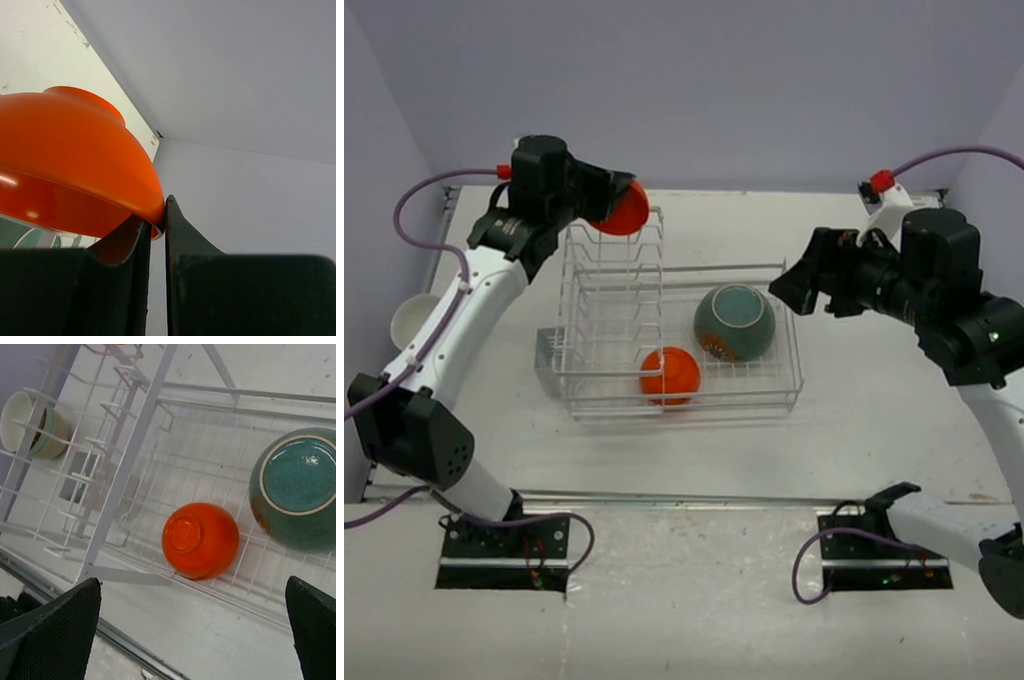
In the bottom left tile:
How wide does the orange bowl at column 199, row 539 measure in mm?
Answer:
104 mm
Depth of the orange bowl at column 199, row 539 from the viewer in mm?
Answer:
437 mm
